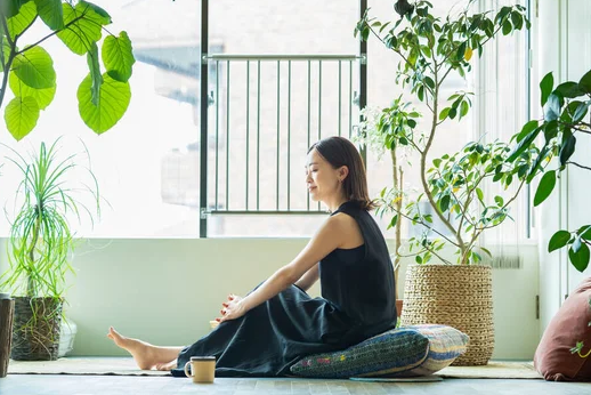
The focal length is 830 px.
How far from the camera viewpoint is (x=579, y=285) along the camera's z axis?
11.6ft

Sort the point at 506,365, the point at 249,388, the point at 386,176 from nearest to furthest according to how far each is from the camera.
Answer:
the point at 249,388 < the point at 506,365 < the point at 386,176

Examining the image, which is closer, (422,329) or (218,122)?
(422,329)

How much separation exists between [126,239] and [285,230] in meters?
0.90

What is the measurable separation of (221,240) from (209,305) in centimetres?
36

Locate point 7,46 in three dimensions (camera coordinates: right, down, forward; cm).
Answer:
(-95, -50, 276)

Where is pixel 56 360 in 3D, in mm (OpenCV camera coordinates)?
(-1149, 781, 3990)

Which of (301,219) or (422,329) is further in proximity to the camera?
(301,219)

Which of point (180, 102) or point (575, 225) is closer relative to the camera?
point (575, 225)

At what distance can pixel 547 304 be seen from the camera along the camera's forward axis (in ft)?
14.2

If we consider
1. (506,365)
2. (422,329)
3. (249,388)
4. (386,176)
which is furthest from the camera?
(386,176)

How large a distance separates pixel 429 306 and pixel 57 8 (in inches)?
85.5

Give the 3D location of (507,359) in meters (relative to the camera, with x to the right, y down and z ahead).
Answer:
(1.13, 0.86, 4.39)

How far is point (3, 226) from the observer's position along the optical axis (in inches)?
182

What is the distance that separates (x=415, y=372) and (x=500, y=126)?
182 centimetres

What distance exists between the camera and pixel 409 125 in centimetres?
396

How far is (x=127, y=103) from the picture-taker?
9.21 feet

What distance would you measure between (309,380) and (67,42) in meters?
1.47

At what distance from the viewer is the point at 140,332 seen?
450 cm

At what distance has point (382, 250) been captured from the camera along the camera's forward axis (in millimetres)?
3258

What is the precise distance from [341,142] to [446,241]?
1483 millimetres

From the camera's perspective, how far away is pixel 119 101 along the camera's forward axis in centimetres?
282

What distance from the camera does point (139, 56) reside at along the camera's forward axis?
4798mm
